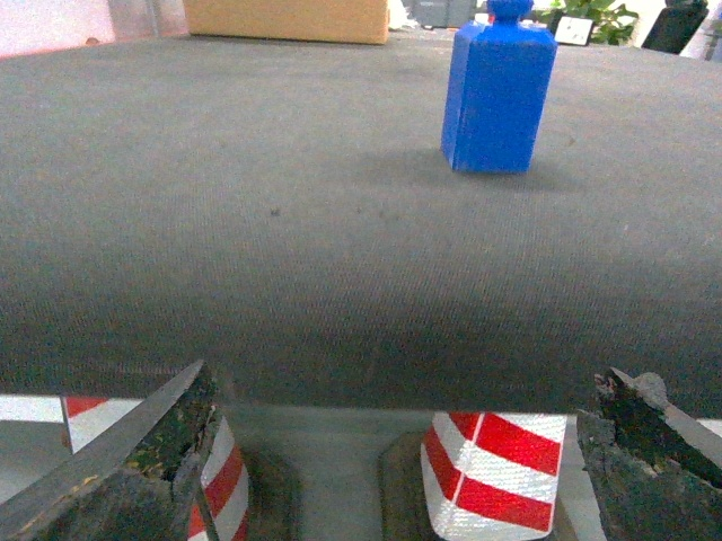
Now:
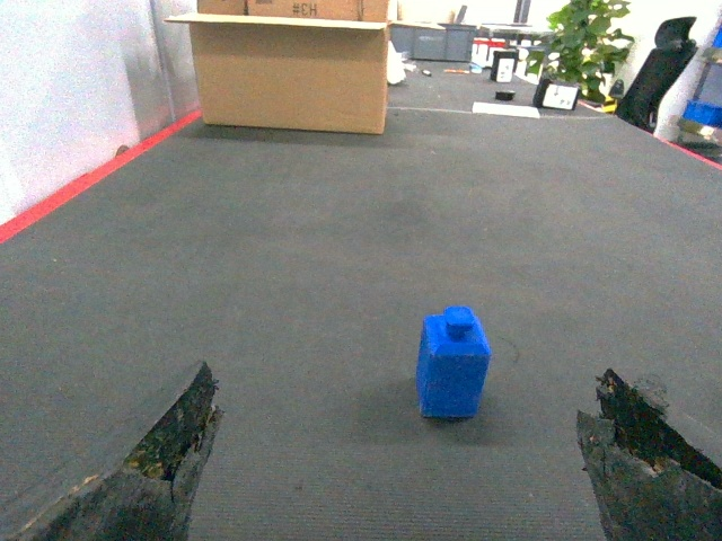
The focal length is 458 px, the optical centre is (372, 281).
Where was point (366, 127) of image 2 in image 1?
[366, 36]
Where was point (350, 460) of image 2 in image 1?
[354, 196]
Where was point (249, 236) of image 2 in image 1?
[230, 77]
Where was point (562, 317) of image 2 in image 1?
[619, 126]
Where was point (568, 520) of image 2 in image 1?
[688, 248]
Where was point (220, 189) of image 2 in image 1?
[200, 58]
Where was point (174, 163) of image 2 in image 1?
[150, 47]
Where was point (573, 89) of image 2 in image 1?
[587, 22]
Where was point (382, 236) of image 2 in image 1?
[389, 82]
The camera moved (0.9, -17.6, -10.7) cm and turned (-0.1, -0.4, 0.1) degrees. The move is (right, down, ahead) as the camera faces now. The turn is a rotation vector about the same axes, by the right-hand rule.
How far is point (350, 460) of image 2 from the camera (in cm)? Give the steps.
In image 1: (354, 196)
Lens distortion: small
Without the rotation = (354, 196) rotated by (0.1, 0.4, -0.1) degrees = (357, 195)
Parallax in y = 195 - 460 = -265 px
Pixels from centre = 195 - 281 = -86 px
Depth = (focal length · move down - pixels from centre · move ahead) / parallax = (458 · (-17.6) - (-86) · (-10.7)) / (-265) = (-8060.8 - 920.2) / (-265) = -8981 / (-265) = 33.9 cm
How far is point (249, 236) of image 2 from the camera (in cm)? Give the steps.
In image 1: (230, 77)
Lens distortion: small
Without the rotation = (230, 77) rotated by (0.1, 0.4, -0.1) degrees = (233, 77)
Parallax in y = 77 - 236 = -159 px
Pixels from centre = 77 - 281 = -204 px
Depth = (focal length · move down - pixels from centre · move ahead) / parallax = (458 · (-17.6) - (-204) · (-10.7)) / (-159) = (-8060.8 - 2182.8) / (-159) = -10243.6 / (-159) = 64.4 cm
